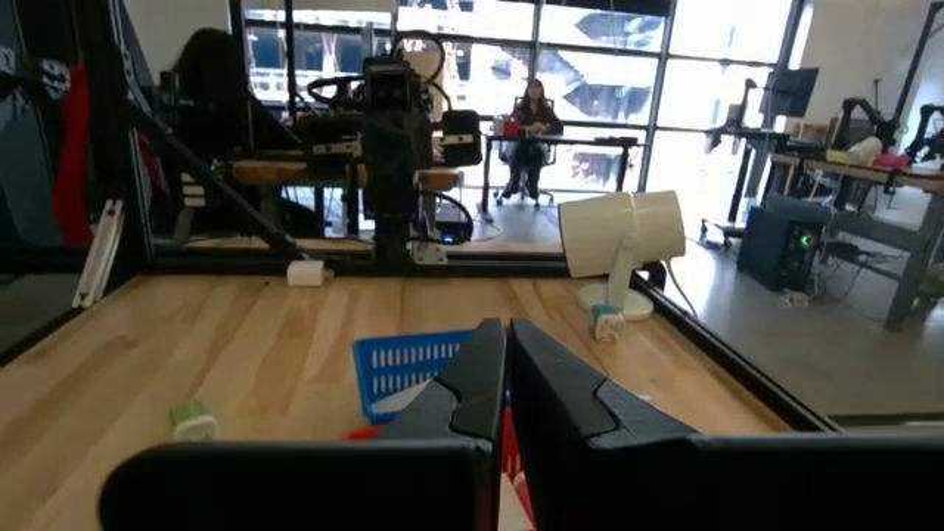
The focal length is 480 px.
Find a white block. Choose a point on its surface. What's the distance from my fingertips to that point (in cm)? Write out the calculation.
Where the fingertips would meet: pixel (516, 342), depth ~ 10.9 cm
White block: pixel (306, 270), depth ~ 67.6 cm
Ahead = object depth - fingertip depth = 67.6 - 10.9 = 56.7 cm
Right of the fingertips ~ -24.0 cm
Down from the fingertips ~ -0.5 cm
Straight-line distance = sqrt(ahead**2 + right**2 + down**2) = sqrt(56.7**2 + (-24.0)**2 + (-0.5)**2) = 61.6 cm
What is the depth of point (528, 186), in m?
4.123
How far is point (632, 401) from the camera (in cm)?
6.7
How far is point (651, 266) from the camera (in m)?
0.741
